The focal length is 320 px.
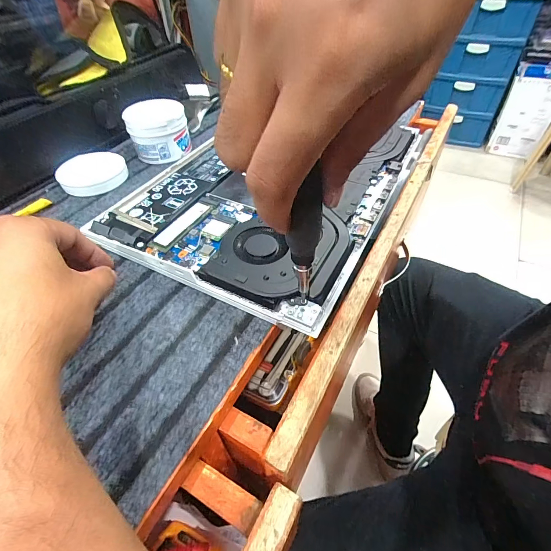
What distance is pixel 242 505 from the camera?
19.3cm

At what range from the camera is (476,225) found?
1.853 m

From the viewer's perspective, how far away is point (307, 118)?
0.342ft

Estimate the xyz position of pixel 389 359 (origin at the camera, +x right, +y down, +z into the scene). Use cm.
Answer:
(25.4, 18.7, 71.8)

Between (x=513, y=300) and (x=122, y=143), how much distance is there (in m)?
0.635

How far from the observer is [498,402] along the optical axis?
309 millimetres

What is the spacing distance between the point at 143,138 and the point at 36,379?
1.159 feet

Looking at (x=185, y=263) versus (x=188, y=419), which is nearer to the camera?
(x=188, y=419)

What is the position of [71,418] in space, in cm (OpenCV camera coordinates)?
(-13.2, 9.2, 20.8)

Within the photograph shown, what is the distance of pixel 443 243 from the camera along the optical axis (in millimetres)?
1901

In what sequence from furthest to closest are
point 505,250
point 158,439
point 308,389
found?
point 505,250
point 308,389
point 158,439

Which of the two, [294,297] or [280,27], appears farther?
[294,297]

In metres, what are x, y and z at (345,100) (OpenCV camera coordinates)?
(0.022, -0.055, 0.101)

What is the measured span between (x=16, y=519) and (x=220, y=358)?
0.460ft

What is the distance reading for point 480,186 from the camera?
1810 millimetres

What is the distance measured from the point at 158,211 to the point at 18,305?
19.3cm

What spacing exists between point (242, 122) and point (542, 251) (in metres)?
1.685

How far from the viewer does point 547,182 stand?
1.743 m

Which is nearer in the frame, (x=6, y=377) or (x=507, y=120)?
(x=6, y=377)

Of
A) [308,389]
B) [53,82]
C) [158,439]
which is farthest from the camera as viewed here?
[53,82]

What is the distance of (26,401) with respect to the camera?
0.393 feet

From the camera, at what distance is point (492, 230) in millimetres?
1830

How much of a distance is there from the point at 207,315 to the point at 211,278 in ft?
0.099
